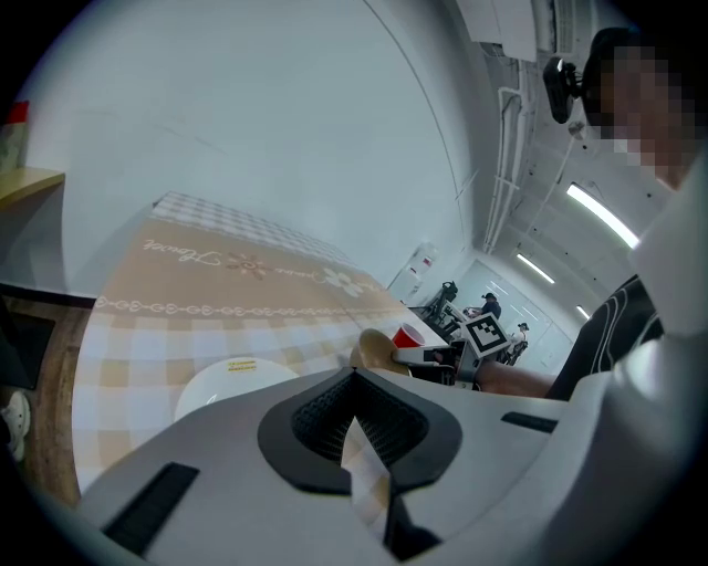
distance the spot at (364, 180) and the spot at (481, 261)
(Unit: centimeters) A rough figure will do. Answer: The Euclidean distance from the spot at (364, 180) to the spot at (481, 261) measures 470 centimeters.
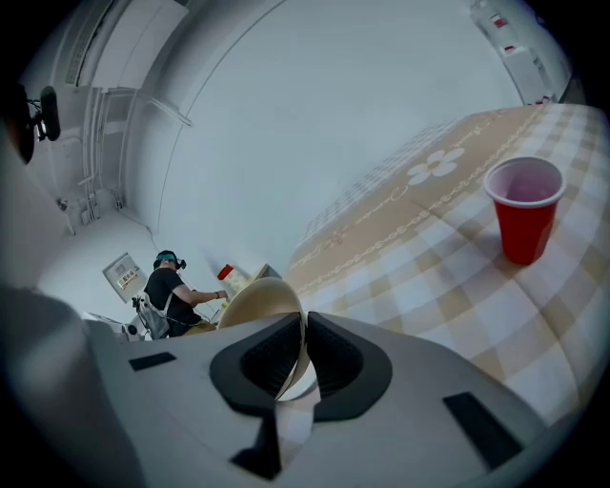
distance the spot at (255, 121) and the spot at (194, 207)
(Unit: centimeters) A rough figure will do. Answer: The Euclidean distance from the spot at (255, 121) to the spot at (194, 207) measures 100 centimeters.
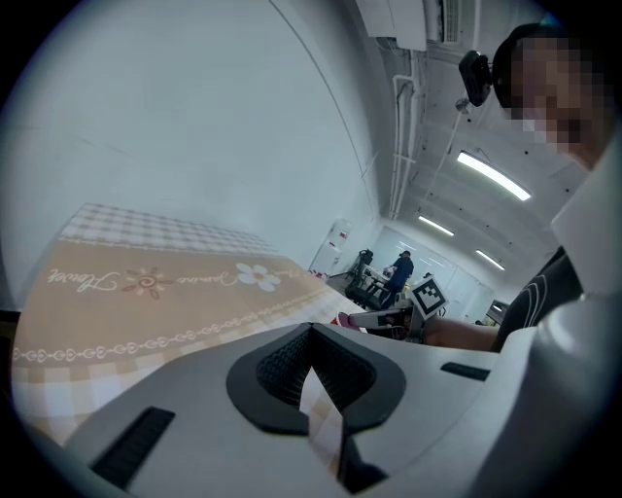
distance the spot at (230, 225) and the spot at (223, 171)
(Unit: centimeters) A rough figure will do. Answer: The Euclidean distance from the spot at (230, 225) to the spot at (223, 171) measures 35 centimeters.
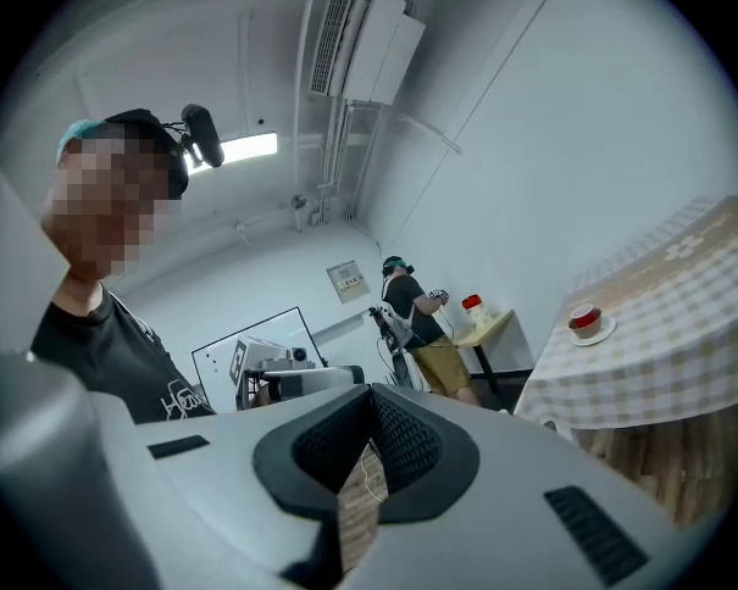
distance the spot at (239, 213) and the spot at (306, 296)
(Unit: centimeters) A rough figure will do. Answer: The Euclidean distance from the spot at (239, 213) to the spot at (306, 296) measures 148 centimeters.
